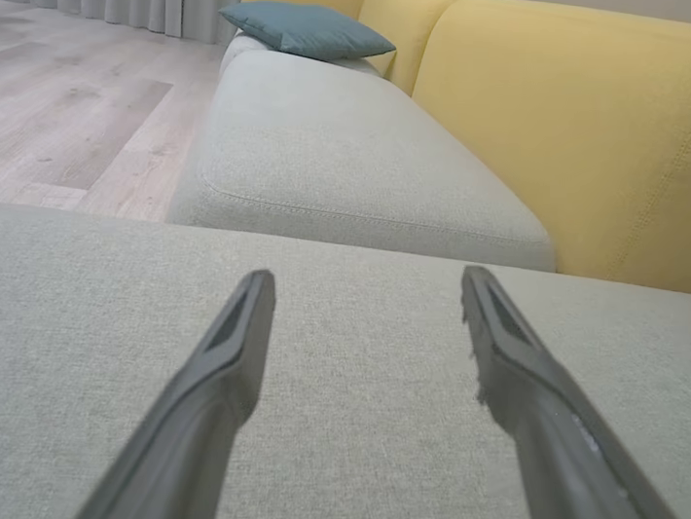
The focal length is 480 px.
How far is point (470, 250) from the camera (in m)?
0.66
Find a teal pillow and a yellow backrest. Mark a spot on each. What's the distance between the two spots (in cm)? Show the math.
Teal pillow: at (302, 29), depth ≈ 156.4 cm
Yellow backrest: at (657, 127), depth ≈ 63.5 cm
Gap across the image ≈ 81.4 cm
Depth gap = 156.4 - 63.5 = 92.9 cm
Total distance = √(gap across the image² + depth gap²) = √(81.4² + 92.9²) = 123.5 cm
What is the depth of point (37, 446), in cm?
20.6
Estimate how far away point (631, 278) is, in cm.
69.3
